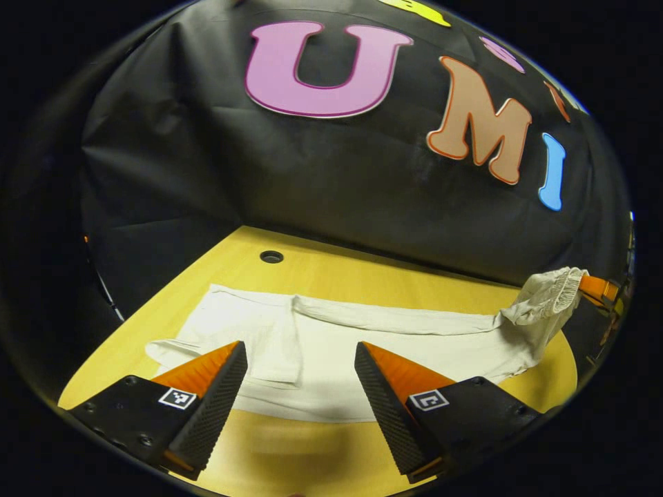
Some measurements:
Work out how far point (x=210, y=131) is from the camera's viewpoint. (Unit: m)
0.352 metres
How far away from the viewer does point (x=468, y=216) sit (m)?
0.441 metres
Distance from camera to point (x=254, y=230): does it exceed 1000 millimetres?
no
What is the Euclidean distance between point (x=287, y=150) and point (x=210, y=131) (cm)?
17.9 centimetres
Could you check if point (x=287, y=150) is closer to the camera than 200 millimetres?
no
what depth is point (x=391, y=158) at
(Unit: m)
0.378 metres
